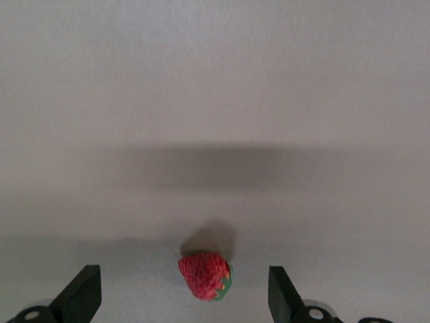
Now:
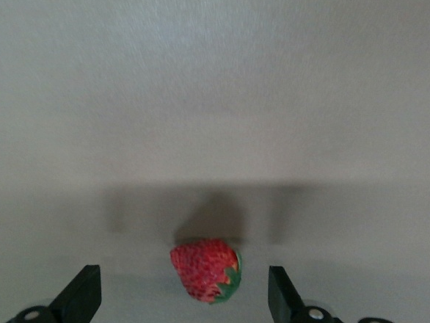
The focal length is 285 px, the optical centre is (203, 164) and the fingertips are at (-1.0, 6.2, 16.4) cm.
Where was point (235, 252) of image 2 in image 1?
[228, 265]
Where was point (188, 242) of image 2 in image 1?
[192, 255]
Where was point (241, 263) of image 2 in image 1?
[231, 271]
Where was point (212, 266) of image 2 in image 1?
[211, 277]
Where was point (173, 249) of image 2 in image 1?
[180, 260]
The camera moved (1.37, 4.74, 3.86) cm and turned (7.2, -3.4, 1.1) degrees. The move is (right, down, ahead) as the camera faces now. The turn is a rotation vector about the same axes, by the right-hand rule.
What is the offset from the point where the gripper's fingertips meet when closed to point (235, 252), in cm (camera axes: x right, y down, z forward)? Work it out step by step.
Match in image 1: (228, 265)
Lens distortion: small
With the camera's turn undone = (228, 265) rotated by (-7.2, 3.4, -1.1) degrees = (249, 308)
Parallax in y = 308 - 252 = 56 px
Pixels from centre = 308 - 164 = 144 px
Depth = (focal length · move down - pixels from centre · move ahead) / parallax = (285 · 4.74 - 144 · 3.86) / 56 = (1350.9 - 555.84) / 56 = 795.06 / 56 = 14.2 cm
Right of the camera = (x - centre x) · depth / focal length = (235 - 203) · 14.2 / 285 = 1.6 cm
Down from the camera = (y - centre y) · depth / focal length = (252 - 164) · 14.2 / 285 = 4.4 cm
From the fingertips = (right, down, depth) - fingertips = (1.6, 4.4, 14.2) - (-1.0, 6.2, 16.4) = (2.6, -1.8, -2.2) cm
Between the fingers? no
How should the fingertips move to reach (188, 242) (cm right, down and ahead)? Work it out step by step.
Match in image 1: (192, 255)
Lens distortion: small
With the camera's turn undone = (192, 255) rotated by (-7.2, 3.4, -1.1) degrees = (211, 296)
Parallax in y = 296 - 242 = 54 px
Pixels from centre = 296 - 164 = 132 px
Depth = (focal length · move down - pixels from centre · move ahead) / parallax = (285 · 4.74 - 132 · 3.86) / 54 = (1350.9 - 509.52) / 54 = 841.38 / 54 = 15.6 cm
Right of the camera = (x - centre x) · depth / focal length = (188 - 203) · 15.6 / 285 = -0.8 cm
Down from the camera = (y - centre y) · depth / focal length = (242 - 164) · 15.6 / 285 = 4.3 cm
From the fingertips = (right, down, depth) - fingertips = (-0.8, 4.3, 15.6) - (-1.0, 6.2, 16.4) = (0.2, -1.9, -0.8) cm
Between the fingers? no
